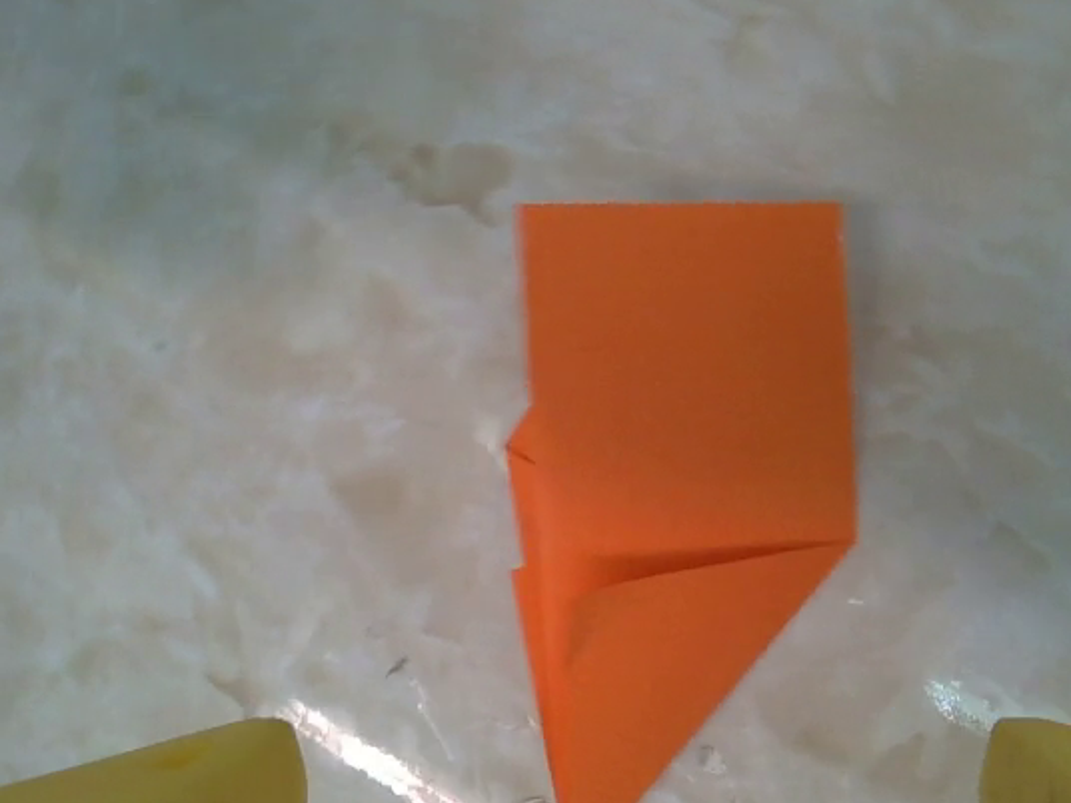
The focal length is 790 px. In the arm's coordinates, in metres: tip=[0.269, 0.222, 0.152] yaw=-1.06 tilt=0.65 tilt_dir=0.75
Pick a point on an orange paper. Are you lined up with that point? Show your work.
Orange paper: at (682, 446)
Going straight down, the gripper lands at: (721, 668)
Offset right in the picture ≈ -0.007 m
Offset up in the picture ≈ 0.059 m
Picture right, in the arm's axes = (cos(yaw), sin(yaw)) = (cos(-1.06), sin(-1.06)) = (0.489, -0.872)
Picture up, in the arm's axes = (-sin(yaw), cos(yaw)) = (0.872, 0.489)
Move = offset right * picture right + offset up * picture up = -0.007 * (0.489, -0.872) + 0.059 * (0.872, 0.489) = (0.048, 0.035) m
Goal = tip + move = (0.269, 0.222) + (0.048, 0.035) = (0.317, 0.257) m
Length of the move = sqrt(0.048^2 + 0.035^2) = 0.059 m
Lined up (within 0.02 m)? 0.059 >= 0.02, so no
